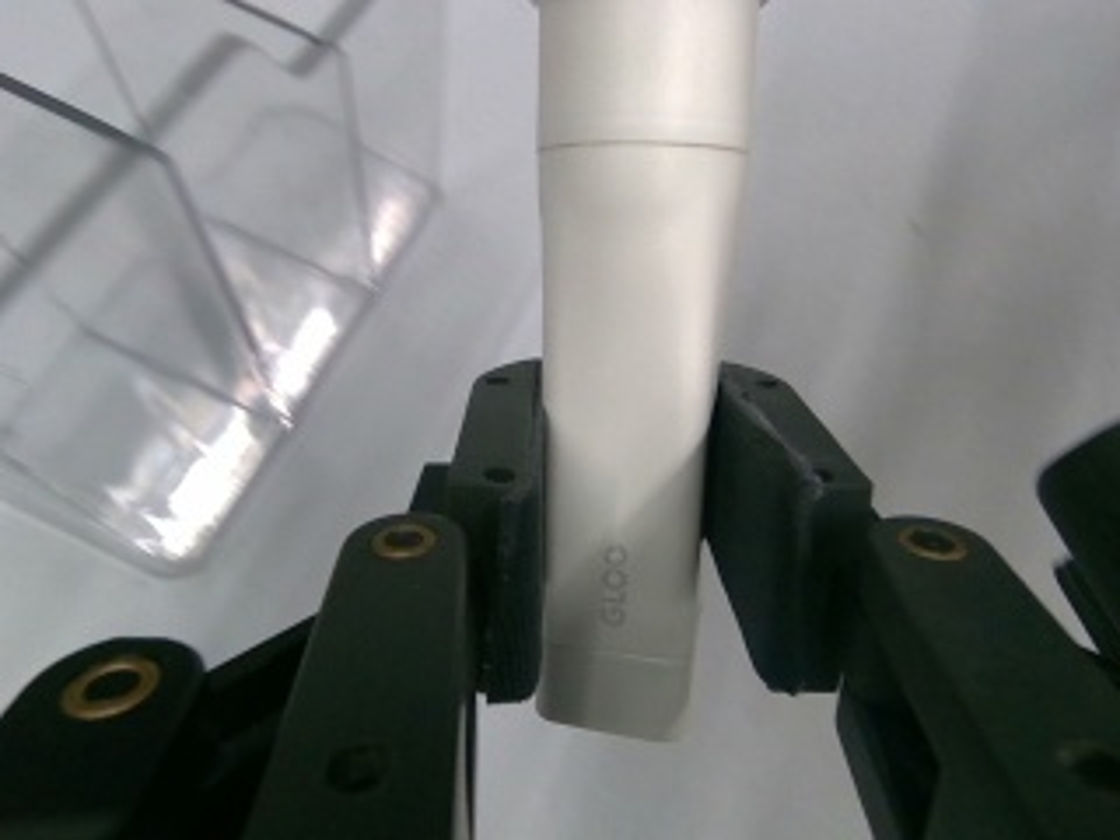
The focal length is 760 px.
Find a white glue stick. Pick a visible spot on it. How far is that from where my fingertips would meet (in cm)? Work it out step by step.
Where the fingertips would meet: pixel (639, 471), depth ≈ 11.4 cm
White glue stick: pixel (649, 61), depth ≈ 8.2 cm
Forward = object depth - fingertip depth = 8.2 - 11.4 = -3.2 cm
Right of the fingertips ≈ -0.1 cm
Down from the fingertips ≈ -4.6 cm
Total distance = √(forward² + right² + down²) = √((-3.2)² + (-0.1)² + (-4.6)²) = 5.6 cm
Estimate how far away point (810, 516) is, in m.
0.076
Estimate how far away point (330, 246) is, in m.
0.178
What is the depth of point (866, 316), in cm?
22.8
